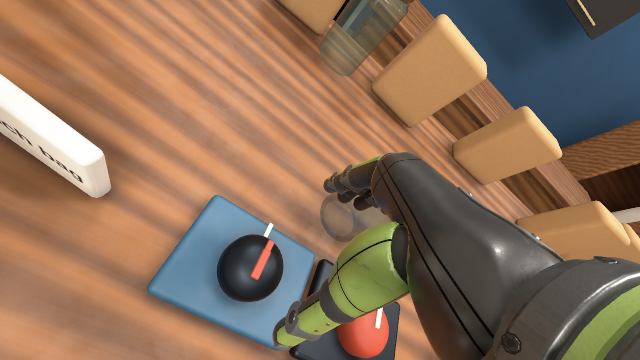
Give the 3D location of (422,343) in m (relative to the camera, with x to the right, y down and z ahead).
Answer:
(0.179, 0.286, 0.436)

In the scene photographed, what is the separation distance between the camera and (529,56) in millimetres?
2263

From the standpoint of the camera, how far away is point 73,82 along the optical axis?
29.8cm

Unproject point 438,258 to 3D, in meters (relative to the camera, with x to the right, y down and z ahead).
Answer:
(0.036, 0.024, 0.075)

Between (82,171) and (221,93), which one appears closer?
(82,171)

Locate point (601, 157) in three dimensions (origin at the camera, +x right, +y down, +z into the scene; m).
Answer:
(2.200, -0.176, 1.949)

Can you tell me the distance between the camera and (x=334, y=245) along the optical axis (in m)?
0.41

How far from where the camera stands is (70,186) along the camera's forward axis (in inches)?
10.24

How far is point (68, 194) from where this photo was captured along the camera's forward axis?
25.7 cm

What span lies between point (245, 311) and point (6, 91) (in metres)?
0.29

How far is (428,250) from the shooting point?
79 millimetres

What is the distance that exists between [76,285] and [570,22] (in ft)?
10.45

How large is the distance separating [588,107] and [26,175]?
12.070ft

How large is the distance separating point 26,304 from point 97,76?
0.854 ft

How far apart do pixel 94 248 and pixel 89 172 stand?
0.289ft

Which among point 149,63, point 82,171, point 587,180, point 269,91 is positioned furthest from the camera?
point 587,180

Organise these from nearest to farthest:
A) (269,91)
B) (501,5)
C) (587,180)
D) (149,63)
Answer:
(149,63) < (269,91) < (501,5) < (587,180)

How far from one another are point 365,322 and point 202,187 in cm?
27.9

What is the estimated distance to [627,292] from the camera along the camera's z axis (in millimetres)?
48

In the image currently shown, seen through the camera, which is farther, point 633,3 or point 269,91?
point 633,3

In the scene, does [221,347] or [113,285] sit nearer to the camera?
[113,285]

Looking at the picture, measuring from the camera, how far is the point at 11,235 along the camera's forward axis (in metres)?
0.23

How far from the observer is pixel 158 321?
25.7 centimetres
